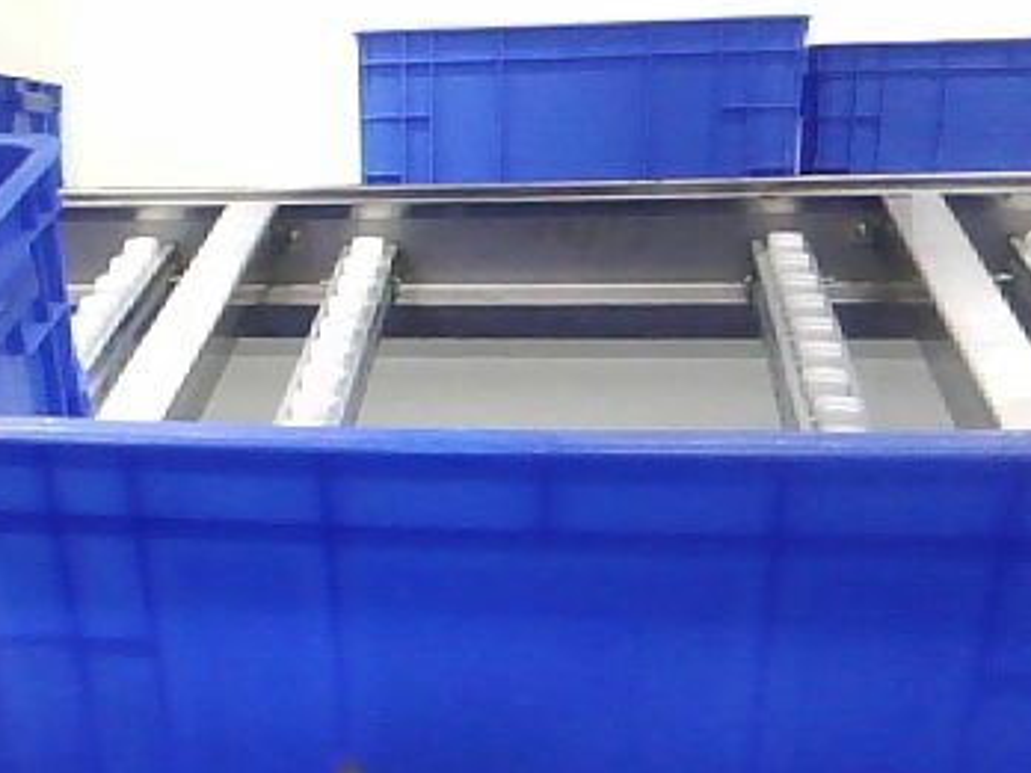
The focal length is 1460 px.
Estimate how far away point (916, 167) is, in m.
1.761
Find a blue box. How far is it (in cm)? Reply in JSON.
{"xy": [638, 96], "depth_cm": 144.7}
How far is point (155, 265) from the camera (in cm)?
110.1
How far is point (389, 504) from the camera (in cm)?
46.5
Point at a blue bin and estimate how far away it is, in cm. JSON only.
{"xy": [916, 700], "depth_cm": 47.3}
